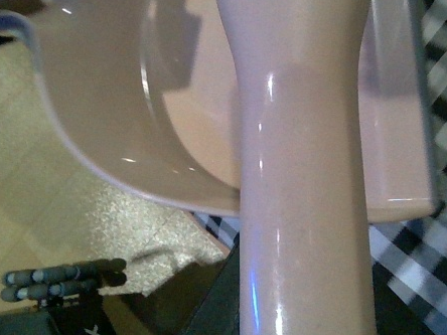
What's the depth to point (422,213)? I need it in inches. 5.9 inches
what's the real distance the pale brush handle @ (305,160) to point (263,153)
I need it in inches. 0.3 inches
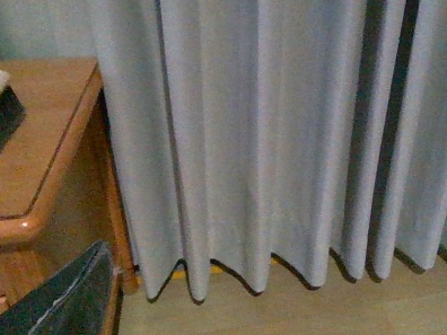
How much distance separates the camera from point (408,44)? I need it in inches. 27.5 inches
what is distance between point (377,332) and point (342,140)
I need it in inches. 15.1 inches
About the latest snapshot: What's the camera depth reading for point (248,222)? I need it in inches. 33.1 inches
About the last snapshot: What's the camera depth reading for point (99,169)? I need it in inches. 28.5 inches
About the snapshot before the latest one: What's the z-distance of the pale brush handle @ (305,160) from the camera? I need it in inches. 2.8 inches
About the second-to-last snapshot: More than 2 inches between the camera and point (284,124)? yes
